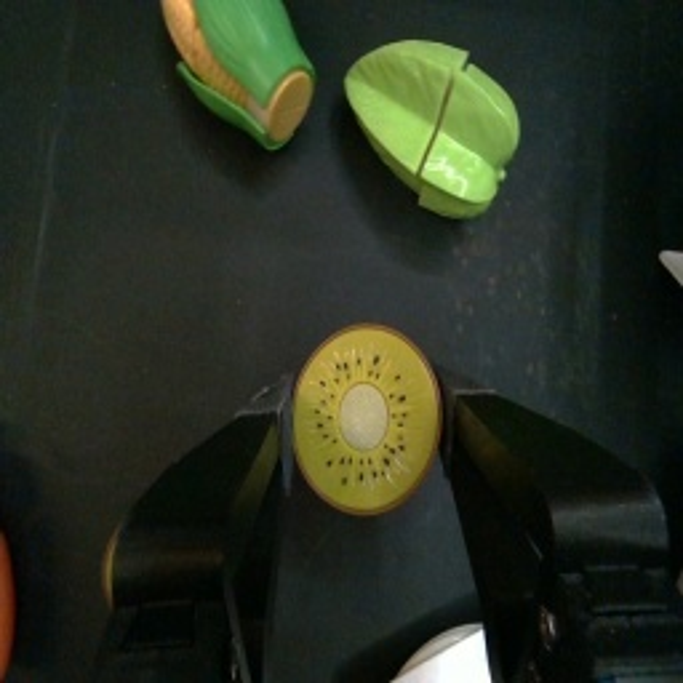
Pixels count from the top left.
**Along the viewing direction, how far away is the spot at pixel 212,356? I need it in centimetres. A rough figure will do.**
17

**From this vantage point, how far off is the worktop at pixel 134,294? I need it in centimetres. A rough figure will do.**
17

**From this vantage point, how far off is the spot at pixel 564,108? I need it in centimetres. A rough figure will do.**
19

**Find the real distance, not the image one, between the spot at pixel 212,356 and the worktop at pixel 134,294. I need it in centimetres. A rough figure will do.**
4

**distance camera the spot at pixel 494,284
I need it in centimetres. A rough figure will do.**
18

